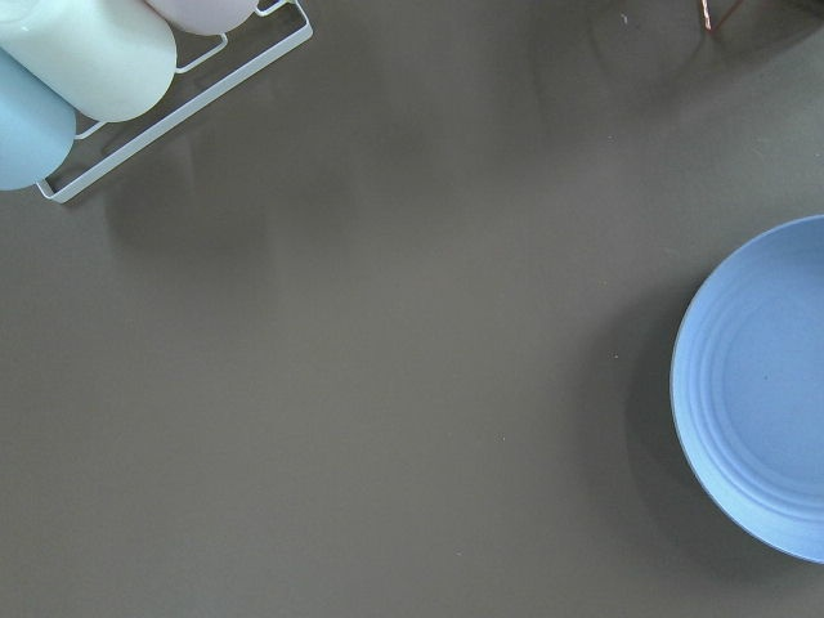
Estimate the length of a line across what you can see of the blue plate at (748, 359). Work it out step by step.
True size ≈ 18.6 cm
Edges: (747, 243), (747, 529)
Size in pixels = 529 − 243 = 286 px
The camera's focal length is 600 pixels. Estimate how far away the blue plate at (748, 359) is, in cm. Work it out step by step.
Distance = focal length × true size / size in pixels = 600 × 18.6 / 286 = 39.0 cm
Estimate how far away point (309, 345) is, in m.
0.424
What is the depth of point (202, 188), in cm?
43.4
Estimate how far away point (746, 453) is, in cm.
40.6
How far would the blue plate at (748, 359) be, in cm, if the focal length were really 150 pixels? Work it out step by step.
Distance = focal length × true size / size in pixels = 150 × 18.6 / 286 = 9.8 cm
